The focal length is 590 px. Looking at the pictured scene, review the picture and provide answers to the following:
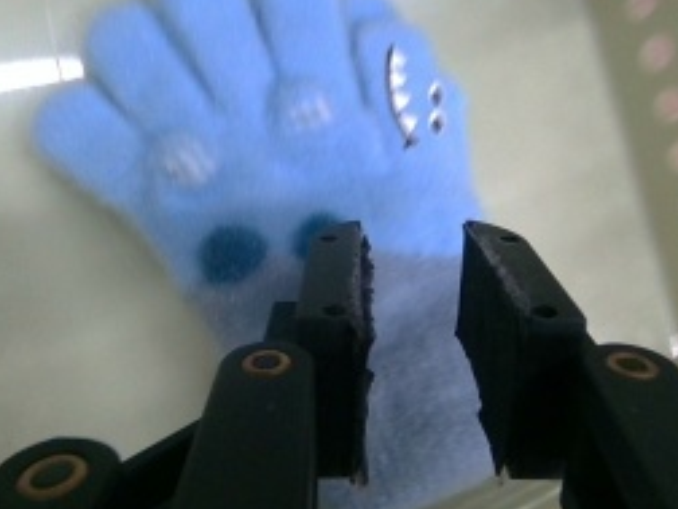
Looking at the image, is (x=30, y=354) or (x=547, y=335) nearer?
(x=547, y=335)

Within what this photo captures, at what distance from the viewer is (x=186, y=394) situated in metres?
0.147

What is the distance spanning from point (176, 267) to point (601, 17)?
143 millimetres

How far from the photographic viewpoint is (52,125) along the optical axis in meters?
0.129

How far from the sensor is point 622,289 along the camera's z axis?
17.9 cm

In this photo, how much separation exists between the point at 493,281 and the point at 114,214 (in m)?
0.096

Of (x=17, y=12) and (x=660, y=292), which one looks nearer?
(x=17, y=12)

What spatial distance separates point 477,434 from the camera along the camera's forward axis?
0.128 metres

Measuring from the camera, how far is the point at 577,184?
17.5 centimetres

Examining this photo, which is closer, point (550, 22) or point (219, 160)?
point (219, 160)

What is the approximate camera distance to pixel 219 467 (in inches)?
2.17

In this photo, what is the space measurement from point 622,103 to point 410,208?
0.282 feet

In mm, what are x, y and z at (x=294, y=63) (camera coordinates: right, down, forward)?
(-10, -44, 135)

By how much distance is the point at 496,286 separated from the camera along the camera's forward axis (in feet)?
0.281

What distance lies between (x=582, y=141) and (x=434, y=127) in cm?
6.1

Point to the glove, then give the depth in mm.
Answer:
[289, 130], 129 mm

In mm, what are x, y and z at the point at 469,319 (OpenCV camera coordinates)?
(22, 11, 100)

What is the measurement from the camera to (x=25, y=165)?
13.7 centimetres
